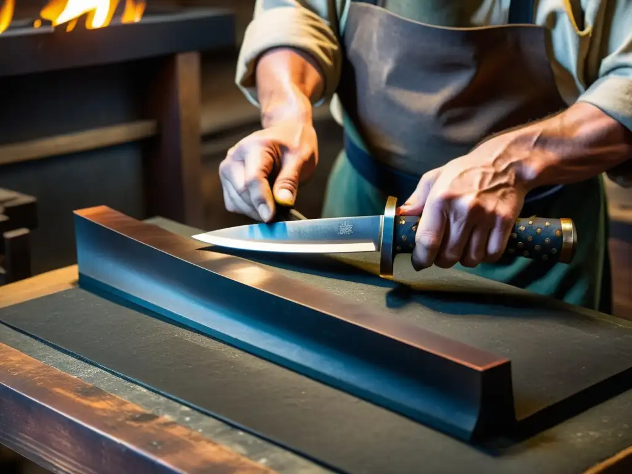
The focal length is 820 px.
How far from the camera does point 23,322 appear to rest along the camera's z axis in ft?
3.76

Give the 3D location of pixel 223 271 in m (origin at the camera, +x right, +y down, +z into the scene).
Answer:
(-0.12, 0.05, 1.11)

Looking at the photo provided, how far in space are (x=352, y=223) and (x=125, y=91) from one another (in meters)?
1.32

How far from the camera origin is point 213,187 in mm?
2807

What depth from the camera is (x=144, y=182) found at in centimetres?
241

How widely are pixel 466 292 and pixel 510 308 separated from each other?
0.08m

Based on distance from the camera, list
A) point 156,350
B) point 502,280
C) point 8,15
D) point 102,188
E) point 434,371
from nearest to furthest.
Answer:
1. point 434,371
2. point 156,350
3. point 502,280
4. point 8,15
5. point 102,188

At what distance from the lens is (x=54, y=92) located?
212cm

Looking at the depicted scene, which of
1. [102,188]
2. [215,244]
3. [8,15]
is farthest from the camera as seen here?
[102,188]

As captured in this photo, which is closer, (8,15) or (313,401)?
(313,401)

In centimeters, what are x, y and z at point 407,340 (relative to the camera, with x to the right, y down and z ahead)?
(10, 11, 90)

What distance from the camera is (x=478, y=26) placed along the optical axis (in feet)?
4.72

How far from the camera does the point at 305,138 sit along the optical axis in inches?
56.6

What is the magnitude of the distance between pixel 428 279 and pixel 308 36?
1.88 feet

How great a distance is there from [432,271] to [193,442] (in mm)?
566

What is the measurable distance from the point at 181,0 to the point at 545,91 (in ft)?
4.72

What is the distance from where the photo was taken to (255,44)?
1.61 meters

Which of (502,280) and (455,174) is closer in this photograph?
(455,174)

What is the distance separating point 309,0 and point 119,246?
667 mm

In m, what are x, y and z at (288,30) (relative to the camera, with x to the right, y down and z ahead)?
(-0.05, -0.40, 1.57)

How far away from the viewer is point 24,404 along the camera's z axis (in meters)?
0.96

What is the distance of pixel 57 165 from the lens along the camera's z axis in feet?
7.09

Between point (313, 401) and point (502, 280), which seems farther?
point (502, 280)
